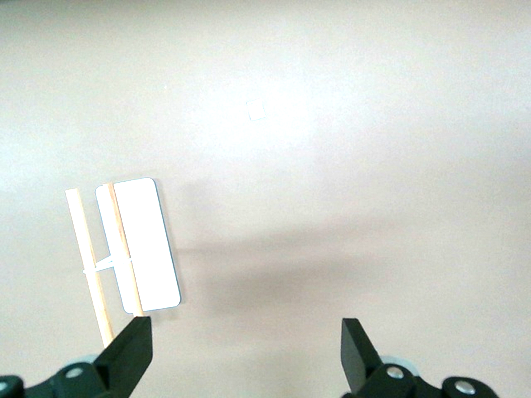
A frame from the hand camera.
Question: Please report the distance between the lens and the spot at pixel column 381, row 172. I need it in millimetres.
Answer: 555 millimeters

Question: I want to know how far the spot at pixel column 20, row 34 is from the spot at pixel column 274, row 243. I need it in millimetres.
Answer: 567 millimeters

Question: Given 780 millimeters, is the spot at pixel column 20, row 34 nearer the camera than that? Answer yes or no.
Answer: yes

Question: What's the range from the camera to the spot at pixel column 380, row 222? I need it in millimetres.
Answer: 566 millimeters

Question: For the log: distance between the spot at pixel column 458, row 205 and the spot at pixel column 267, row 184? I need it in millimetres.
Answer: 335 millimeters

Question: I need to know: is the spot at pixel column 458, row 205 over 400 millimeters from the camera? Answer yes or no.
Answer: yes

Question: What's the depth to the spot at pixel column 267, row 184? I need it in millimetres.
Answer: 565 millimeters

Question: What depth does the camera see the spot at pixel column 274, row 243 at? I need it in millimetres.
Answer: 578 millimeters

